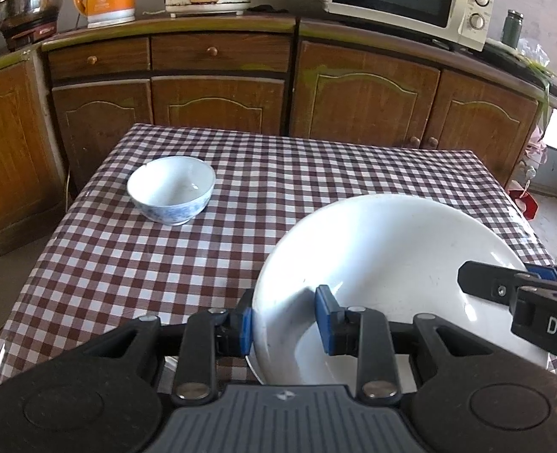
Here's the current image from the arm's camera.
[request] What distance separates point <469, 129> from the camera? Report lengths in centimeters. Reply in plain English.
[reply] Point <469, 129> appears at a camera distance of 75.6 cm.
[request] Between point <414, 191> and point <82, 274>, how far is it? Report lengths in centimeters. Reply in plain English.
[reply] Point <82, 274> and point <414, 191> are 58.3 cm apart.
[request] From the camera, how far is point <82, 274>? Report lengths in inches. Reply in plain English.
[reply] Point <82, 274> sits 14.2 in from the camera.
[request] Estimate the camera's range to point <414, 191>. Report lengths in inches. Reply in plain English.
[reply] The z-distance from the camera to point <414, 191> is 22.5 in.
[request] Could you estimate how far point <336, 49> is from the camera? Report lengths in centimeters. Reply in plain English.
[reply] Point <336, 49> lies at roughly 66.6 cm from the camera.
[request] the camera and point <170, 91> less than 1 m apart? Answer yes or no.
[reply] Yes.
